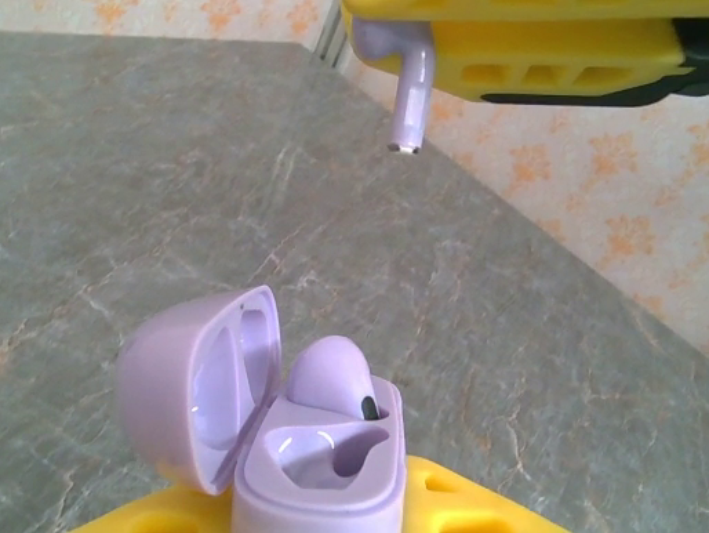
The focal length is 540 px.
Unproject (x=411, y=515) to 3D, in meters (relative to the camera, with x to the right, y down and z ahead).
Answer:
(0.007, 0.031, 0.068)

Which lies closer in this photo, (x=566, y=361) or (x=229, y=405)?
(x=229, y=405)

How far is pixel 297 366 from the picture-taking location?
0.081 metres

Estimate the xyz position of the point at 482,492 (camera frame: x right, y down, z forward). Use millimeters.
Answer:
(18, 31, 75)

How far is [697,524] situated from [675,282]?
0.316 meters

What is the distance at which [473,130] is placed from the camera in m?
0.729

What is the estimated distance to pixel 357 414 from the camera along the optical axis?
0.248 ft

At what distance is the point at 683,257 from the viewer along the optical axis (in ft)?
2.022

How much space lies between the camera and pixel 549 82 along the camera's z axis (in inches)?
4.66

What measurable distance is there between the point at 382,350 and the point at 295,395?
0.301m

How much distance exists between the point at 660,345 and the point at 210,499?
0.581m

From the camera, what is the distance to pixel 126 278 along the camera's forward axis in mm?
326

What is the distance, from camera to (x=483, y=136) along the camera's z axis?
28.47 inches

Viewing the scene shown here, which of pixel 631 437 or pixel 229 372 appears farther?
pixel 631 437

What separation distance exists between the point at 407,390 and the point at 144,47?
0.460 m

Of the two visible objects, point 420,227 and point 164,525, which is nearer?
point 164,525

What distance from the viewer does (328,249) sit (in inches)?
17.24

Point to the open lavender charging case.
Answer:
(316,490)
